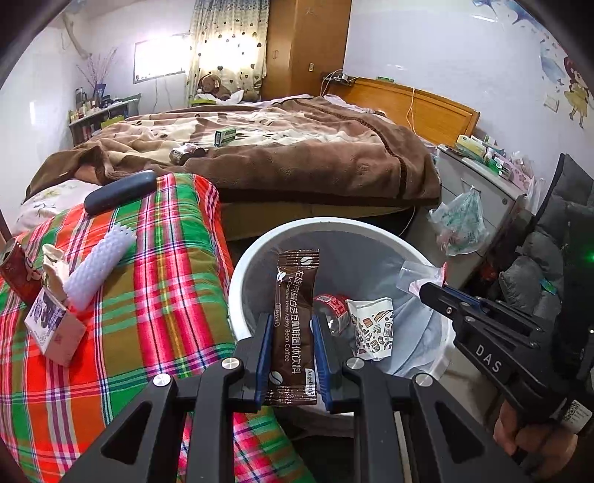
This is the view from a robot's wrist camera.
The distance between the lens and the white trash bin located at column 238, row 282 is twenty-one centimetres.
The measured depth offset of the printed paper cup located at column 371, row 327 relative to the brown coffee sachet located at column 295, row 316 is sixteen centimetres.
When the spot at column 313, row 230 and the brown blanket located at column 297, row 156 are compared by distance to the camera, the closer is the spot at column 313, row 230.
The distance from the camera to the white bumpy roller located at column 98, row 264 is seventeen centimetres.
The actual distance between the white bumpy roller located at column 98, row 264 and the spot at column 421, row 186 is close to ninety-nine centimetres.
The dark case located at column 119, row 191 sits twenty-nine centimetres from the camera.
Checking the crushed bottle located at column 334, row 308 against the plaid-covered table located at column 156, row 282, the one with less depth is the plaid-covered table.
